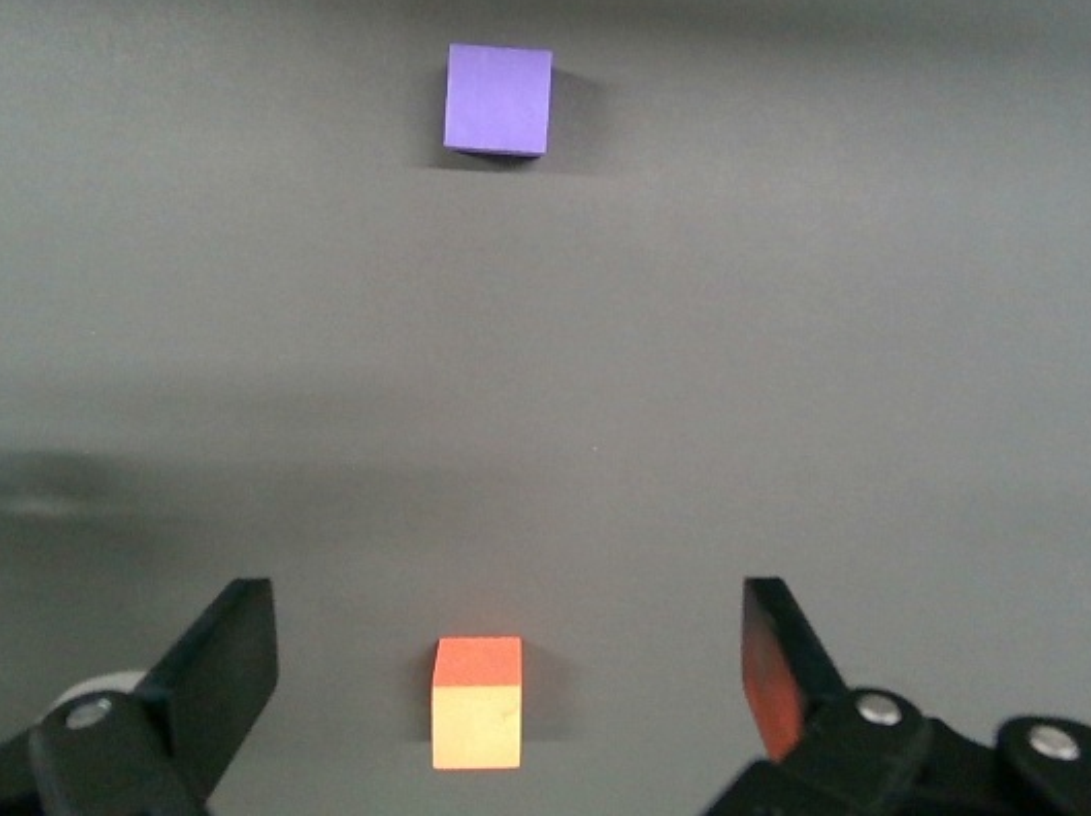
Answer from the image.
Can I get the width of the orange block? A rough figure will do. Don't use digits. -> six centimetres
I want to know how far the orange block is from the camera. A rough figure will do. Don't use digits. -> fifty-six centimetres
